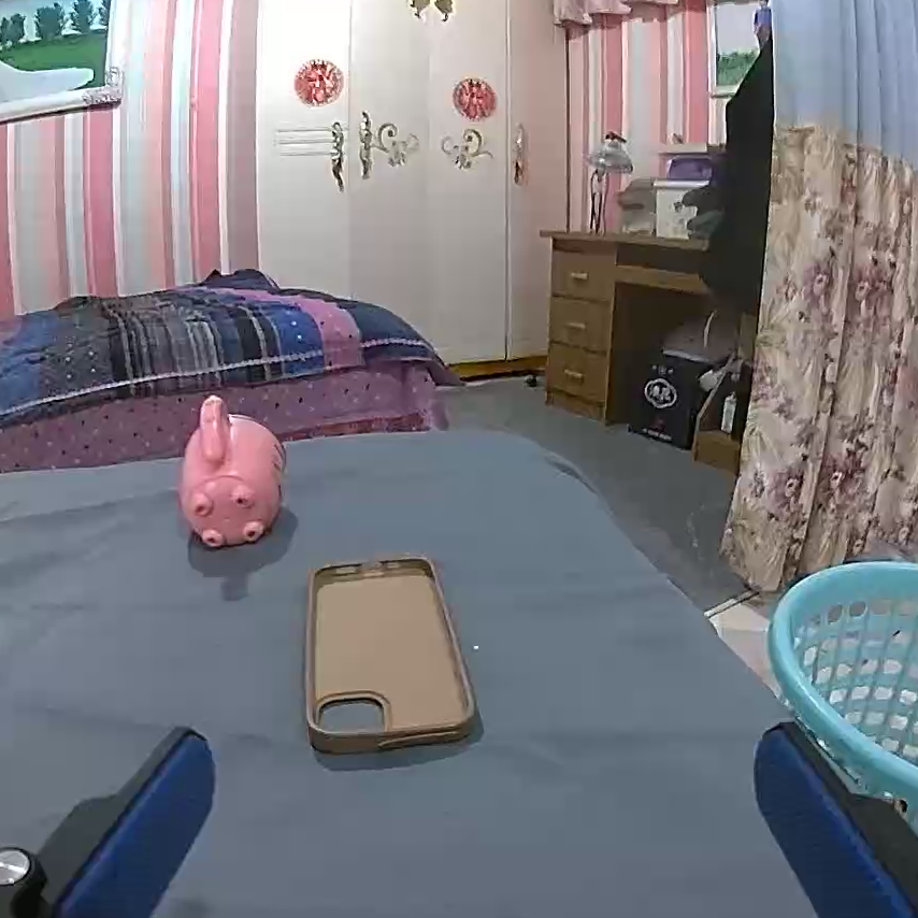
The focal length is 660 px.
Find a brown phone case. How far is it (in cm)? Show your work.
Position in the image: (388, 655)
Edge pixels: (304, 665), (459, 646)
Span in pixels = sqrt((459 - 304)^2 + (665 - 646)^2) = 156 px
True span: about 7.9 cm
Depth = focal length * true span / span in pixels = 660 * 7.9 / 156 = 33.4 cm
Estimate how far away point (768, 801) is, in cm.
10.0
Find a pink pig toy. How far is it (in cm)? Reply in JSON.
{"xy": [232, 486], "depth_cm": 41.2}
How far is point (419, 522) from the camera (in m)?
0.467
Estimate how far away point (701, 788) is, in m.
0.248
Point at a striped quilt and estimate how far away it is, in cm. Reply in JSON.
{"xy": [82, 357], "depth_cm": 112.7}
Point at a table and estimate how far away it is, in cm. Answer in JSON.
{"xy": [533, 851], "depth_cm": 22.3}
